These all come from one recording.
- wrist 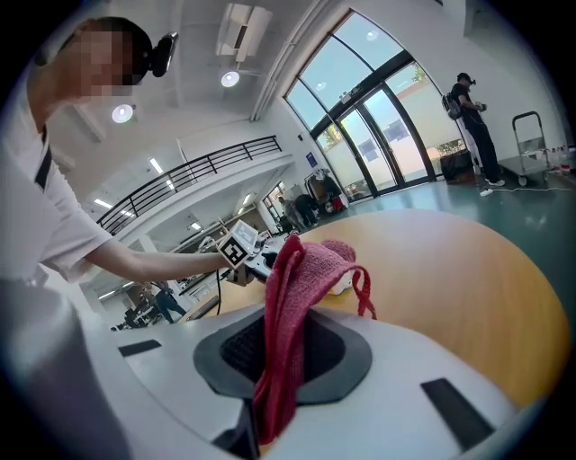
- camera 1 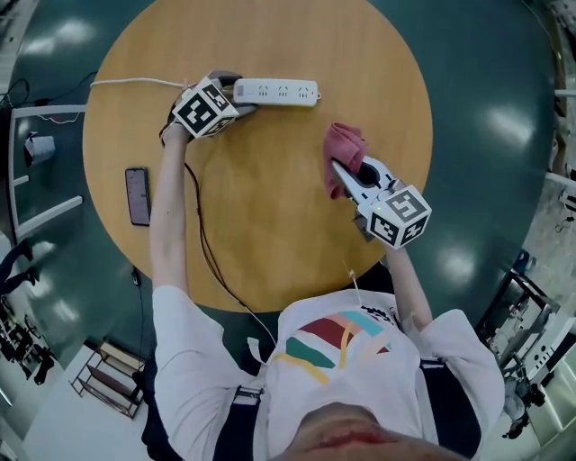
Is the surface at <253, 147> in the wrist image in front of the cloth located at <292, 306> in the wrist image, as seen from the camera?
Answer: No
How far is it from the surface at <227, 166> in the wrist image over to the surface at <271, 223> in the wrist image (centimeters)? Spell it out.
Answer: Two hundred fifty-seven centimetres
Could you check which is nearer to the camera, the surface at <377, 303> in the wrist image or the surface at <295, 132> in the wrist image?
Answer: The surface at <377, 303> in the wrist image
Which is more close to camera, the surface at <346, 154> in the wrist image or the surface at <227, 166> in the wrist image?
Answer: The surface at <346, 154> in the wrist image
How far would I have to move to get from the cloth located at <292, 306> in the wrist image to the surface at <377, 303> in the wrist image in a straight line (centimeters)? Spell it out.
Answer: Fifteen centimetres
